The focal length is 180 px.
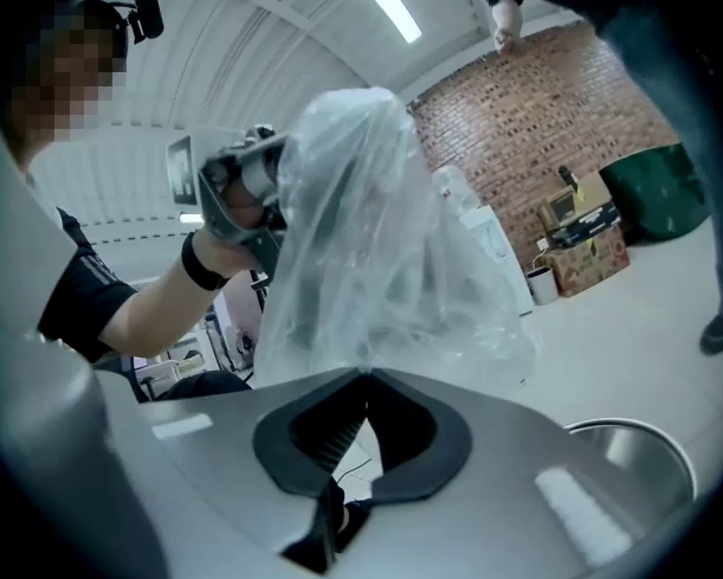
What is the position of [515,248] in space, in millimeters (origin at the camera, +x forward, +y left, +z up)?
(1290, -1401, 365)

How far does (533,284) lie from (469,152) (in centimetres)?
137.9

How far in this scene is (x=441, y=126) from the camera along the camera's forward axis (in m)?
1.373

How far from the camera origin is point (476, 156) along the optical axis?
1.288 m

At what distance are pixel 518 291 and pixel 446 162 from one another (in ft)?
4.647

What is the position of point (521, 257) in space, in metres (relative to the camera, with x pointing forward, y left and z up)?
(1.274, -1.453, 0.276)

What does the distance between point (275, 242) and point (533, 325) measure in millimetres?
1387

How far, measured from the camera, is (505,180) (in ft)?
3.916

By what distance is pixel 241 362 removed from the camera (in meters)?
4.345

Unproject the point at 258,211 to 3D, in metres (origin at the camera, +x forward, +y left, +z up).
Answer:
(0.116, 0.077, 0.057)

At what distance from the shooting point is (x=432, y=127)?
143.3 cm

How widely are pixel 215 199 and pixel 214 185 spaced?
0.46 inches

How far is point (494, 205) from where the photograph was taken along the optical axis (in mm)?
1320

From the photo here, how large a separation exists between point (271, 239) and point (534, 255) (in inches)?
77.00

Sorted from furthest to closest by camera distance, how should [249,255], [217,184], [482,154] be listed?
[482,154]
[249,255]
[217,184]

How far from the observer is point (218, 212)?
9.7 centimetres

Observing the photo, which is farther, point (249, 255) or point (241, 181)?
point (249, 255)

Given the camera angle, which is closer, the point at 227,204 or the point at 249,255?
the point at 227,204

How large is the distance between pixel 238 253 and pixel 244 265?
16mm

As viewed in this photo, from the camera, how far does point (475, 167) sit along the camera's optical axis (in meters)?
1.324

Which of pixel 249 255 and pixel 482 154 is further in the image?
pixel 482 154

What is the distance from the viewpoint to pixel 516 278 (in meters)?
1.031

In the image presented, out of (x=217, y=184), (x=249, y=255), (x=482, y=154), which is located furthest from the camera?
(x=482, y=154)
